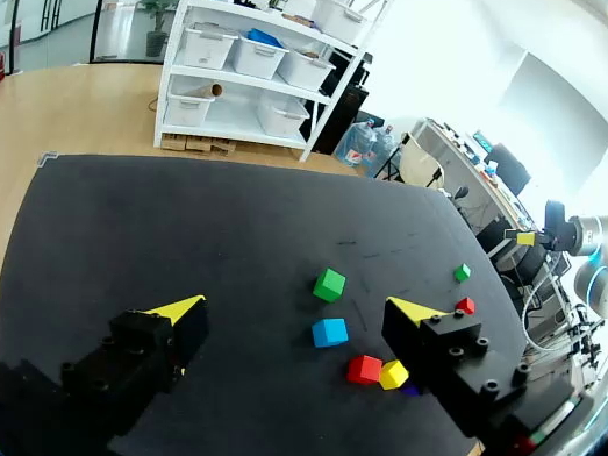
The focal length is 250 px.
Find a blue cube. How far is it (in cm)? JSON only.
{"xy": [330, 332], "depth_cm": 25.7}
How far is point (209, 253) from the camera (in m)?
0.295
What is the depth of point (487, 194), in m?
2.322
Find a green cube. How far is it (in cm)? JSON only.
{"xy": [330, 285], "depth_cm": 30.4}
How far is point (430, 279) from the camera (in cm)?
44.4
